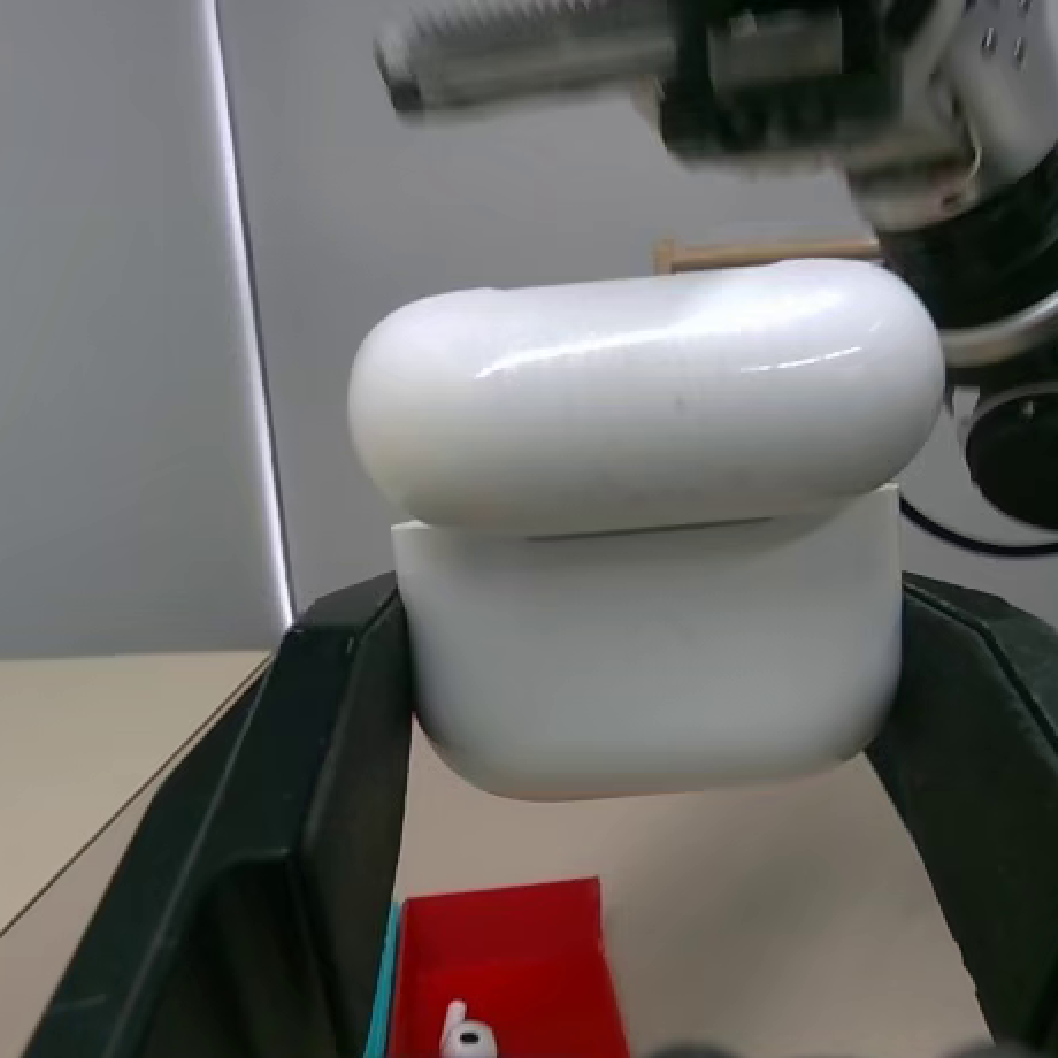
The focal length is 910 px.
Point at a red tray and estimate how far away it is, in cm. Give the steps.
Pixel: (514, 953)
Edge pixels: (399, 965), (610, 978)
Size in the image = √((610 - 399)² + (978 - 965)²) = 211 px
True size ≈ 7.7 cm
Distance = focal length × true size / size in the image = 910 × 7.7 / 211 = 33.2 cm
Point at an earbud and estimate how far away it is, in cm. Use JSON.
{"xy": [468, 1045], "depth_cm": 29.4}
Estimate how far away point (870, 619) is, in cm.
8.5
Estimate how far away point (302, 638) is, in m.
0.081
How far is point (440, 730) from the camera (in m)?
0.090
